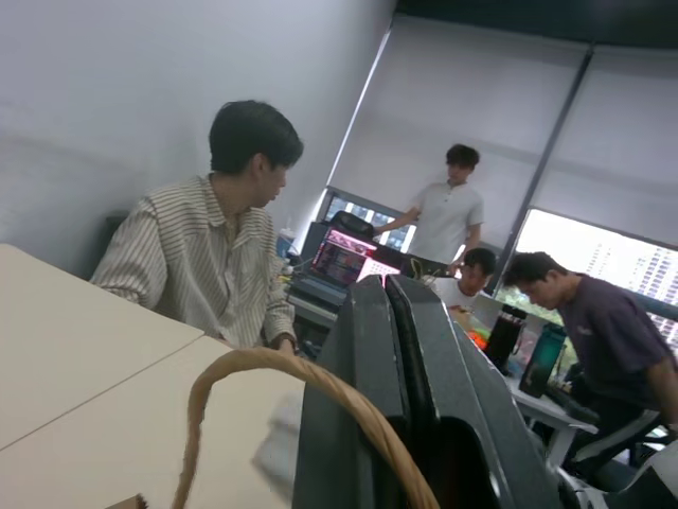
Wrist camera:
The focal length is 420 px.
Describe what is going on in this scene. Four people are in an office with large windows and pale roller blinds. One person in a striped shirt sits at the left with his head turned, while the others are gathered around desks with a lit screen and bottles. A dark gripper and a twisted cord fill the foreground.
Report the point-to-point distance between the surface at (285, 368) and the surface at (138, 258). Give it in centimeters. A string stretched from the surface at (285, 368) to the surface at (138, 258) would measure 86.0 cm.
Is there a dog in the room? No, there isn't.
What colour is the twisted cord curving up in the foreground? Tan brown
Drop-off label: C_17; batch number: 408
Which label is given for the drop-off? C_17
